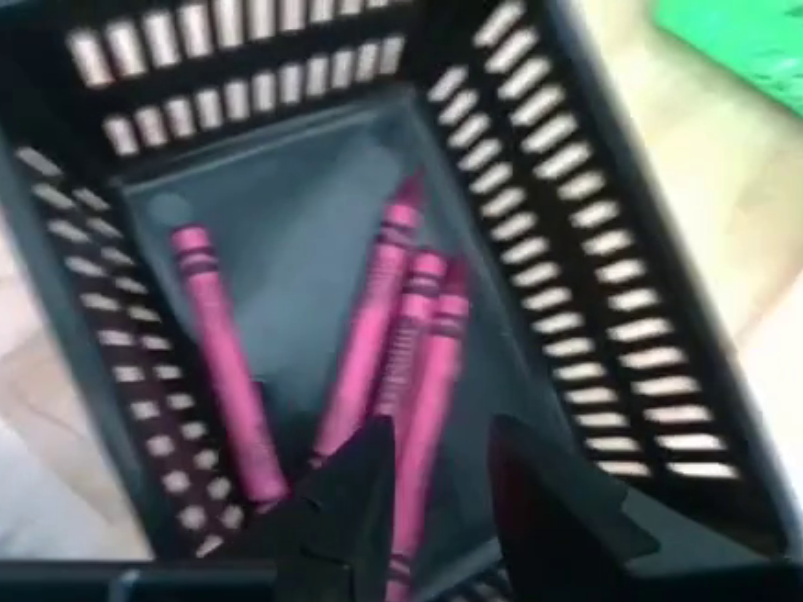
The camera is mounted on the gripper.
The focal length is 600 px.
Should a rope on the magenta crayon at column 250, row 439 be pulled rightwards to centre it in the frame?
Yes
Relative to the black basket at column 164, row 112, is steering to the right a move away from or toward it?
Away from
